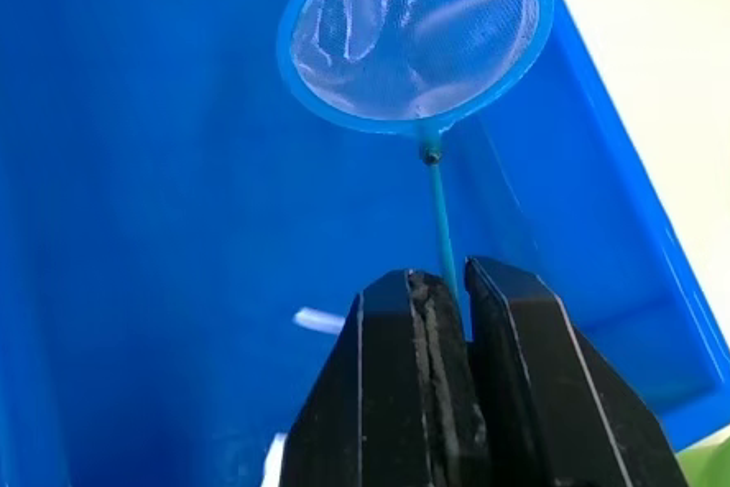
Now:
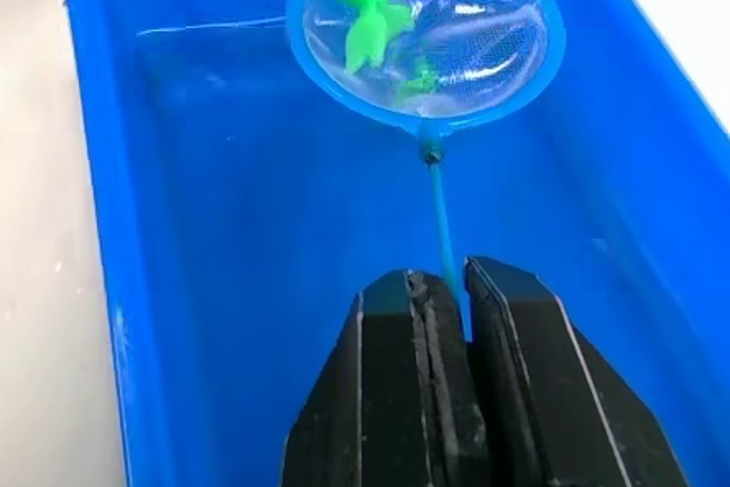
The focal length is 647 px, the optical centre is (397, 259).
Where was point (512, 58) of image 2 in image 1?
moved
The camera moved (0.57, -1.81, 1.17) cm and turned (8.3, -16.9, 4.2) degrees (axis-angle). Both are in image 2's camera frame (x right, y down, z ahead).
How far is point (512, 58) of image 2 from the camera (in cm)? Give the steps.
In image 1: it moved, so can't triangulate
Depth ≈ 17.3 cm
